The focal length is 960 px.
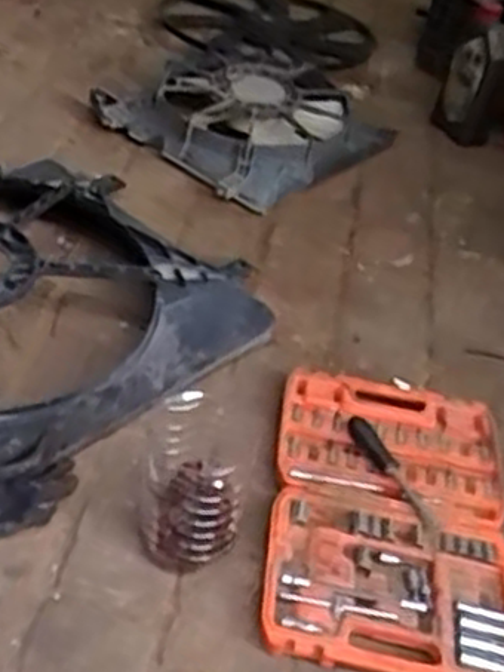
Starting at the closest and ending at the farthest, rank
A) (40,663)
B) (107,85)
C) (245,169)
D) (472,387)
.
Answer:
(40,663) → (472,387) → (245,169) → (107,85)

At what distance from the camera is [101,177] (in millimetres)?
1428

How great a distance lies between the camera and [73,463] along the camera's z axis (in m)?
1.026

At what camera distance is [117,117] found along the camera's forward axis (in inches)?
62.36

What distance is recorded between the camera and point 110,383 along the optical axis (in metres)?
1.037

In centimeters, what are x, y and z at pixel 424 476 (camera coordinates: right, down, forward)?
(18.5, 15.2, 106.1)

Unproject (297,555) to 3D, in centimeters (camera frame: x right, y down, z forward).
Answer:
(4.4, 22.0, 97.2)

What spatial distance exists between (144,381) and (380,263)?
0.471 metres

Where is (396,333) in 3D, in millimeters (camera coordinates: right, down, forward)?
(188, -4, 1285)

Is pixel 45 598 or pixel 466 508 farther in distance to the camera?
pixel 466 508

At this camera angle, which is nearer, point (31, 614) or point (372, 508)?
point (31, 614)

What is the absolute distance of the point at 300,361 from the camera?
124.2 cm

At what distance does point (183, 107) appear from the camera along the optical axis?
5.221 feet

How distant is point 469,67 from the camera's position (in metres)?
1.673

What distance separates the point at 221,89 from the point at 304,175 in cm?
21.5

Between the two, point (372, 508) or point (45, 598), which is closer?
point (45, 598)

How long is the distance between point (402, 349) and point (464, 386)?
9.1 cm

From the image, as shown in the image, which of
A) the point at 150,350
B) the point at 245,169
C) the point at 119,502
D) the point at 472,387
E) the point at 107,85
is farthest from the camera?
the point at 107,85

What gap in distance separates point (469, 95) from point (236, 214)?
1.744ft

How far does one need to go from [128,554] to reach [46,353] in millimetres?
316

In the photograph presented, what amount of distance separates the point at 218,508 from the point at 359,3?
184.8 cm

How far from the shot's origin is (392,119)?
178.1 cm

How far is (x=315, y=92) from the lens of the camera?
5.350ft
